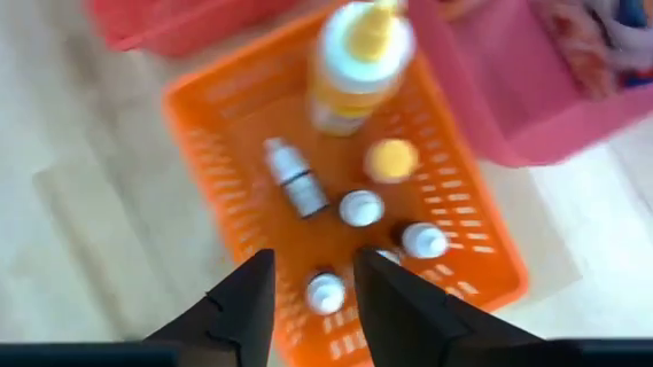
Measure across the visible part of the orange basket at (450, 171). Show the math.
True size ≈ 11.1 cm
Opposite edges: (228, 245), (459, 135)
Apparent size = √((459 − 228)² + (245 − 135)²) = 256 px
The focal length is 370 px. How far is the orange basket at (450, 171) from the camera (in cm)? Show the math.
Depth = focal length × true size ÷ apparent size = 370 × 11.1 ÷ 256 = 16.0 cm
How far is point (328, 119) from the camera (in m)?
0.173
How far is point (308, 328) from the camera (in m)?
0.196
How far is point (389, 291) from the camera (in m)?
0.080
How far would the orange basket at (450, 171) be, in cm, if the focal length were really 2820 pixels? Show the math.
Depth = focal length × true size ÷ apparent size = 2820 × 11.1 ÷ 256 = 122.3 cm
